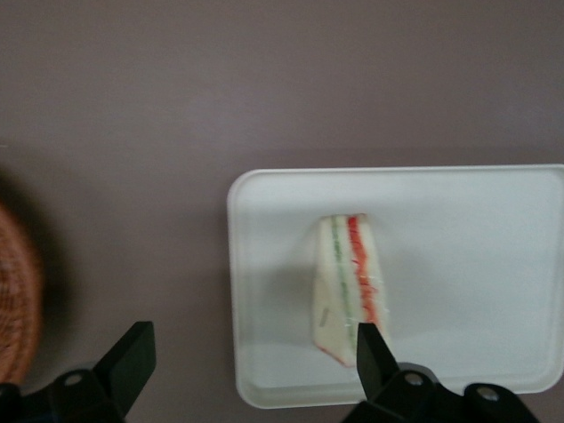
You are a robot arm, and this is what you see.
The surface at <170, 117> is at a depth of 13 in.
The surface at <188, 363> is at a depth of 15 in.
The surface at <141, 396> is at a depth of 15 in.
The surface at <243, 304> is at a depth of 15 in.
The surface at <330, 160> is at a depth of 14 in.
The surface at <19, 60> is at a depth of 13 in.
